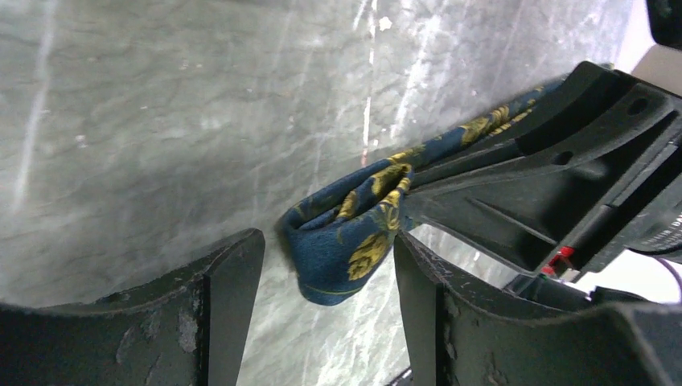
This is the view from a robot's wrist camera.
From the viewpoint of this photo, the spot at pixel (x=462, y=59) is 9.3 inches away.
From the lens, the spot at pixel (x=649, y=240) is about 6.8 inches away.
A string stretched from the spot at pixel (x=462, y=59) to the spot at pixel (x=190, y=232) would measure 8.0 inches.
